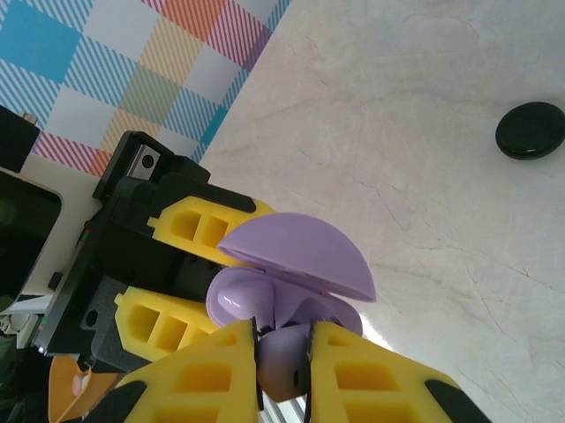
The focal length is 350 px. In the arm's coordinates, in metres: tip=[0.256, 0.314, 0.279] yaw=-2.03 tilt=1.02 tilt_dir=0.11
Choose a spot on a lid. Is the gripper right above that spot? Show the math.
Lid: at (297, 246)
Spot straight below the gripper: (501, 335)
Offset right in the picture ~ 0.009 m (measured in the arm's xy plane; from this camera angle, the point appears left of the landing spot)
Offset up in the picture ~ 0.024 m
Picture right, in the arm's axes = (cos(yaw), sin(yaw)) = (cos(-2.03), sin(-2.03)) = (-0.443, -0.896)
Picture up, in the arm's axes = (-sin(yaw), cos(yaw)) = (0.896, -0.443)
Move = offset right * picture right + offset up * picture up = 0.009 * (-0.443, -0.896) + 0.024 * (0.896, -0.443) = (0.018, -0.019) m
Goal = tip + move = (0.256, 0.314) + (0.018, -0.019) = (0.274, 0.295) m
Length of the move = sqrt(0.018**2 + (-0.019)**2) = 0.026 m
Lined up (within 0.02 m)? 0.026 >= 0.02, so no
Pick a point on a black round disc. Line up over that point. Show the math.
Black round disc: at (531, 131)
Spot straight below the gripper: (501, 335)
Offset right in the picture ~ 0.058 m
Offset up in the picture ~ 0.158 m
Picture right, in the arm's axes = (cos(yaw), sin(yaw)) = (cos(-2.03), sin(-2.03)) = (-0.443, -0.896)
Picture up, in the arm's axes = (-sin(yaw), cos(yaw)) = (0.896, -0.443)
Move = offset right * picture right + offset up * picture up = 0.058 * (-0.443, -0.896) + 0.158 * (0.896, -0.443) = (0.116, -0.122) m
Goal = tip + move = (0.256, 0.314) + (0.116, -0.122) = (0.372, 0.192) m
Length of the move = sqrt(0.116**2 + (-0.122)**2) = 0.168 m
Lined up already (within 0.02 m)? 0.168 >= 0.02, so no
